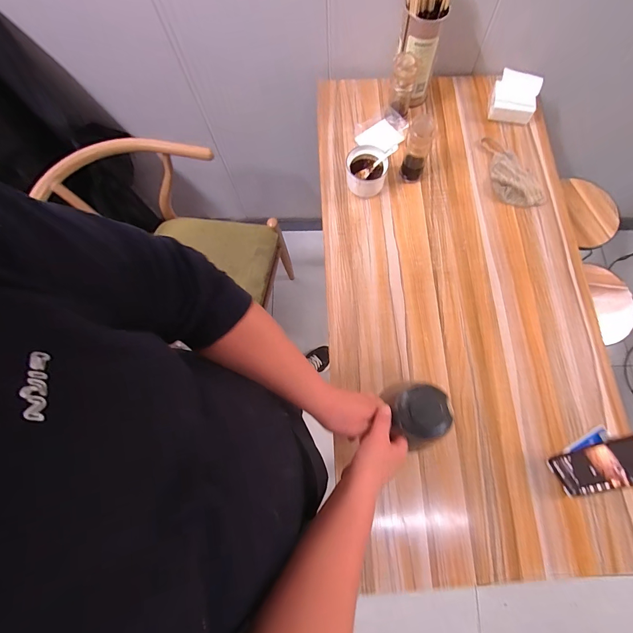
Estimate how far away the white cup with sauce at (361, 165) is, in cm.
74.9
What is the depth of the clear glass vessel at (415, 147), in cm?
73.0
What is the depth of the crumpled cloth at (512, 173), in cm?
78.6
